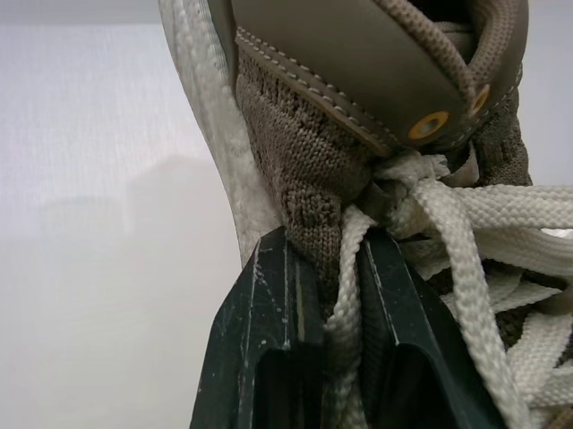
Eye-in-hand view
Quick one: depth of point (416, 302)? Tell me briefly.
Around 63 millimetres.

Quick one: depth of point (279, 308)? Tell me briefly.
Around 63 millimetres.

Quick one: depth of point (474, 207)? Tell me briefly.
Around 72 millimetres.

Quick one: depth of point (394, 415)? Tell me briefly.
Around 62 millimetres.

Quick one: depth of point (394, 80)? Tell me briefly.
Around 61 millimetres.

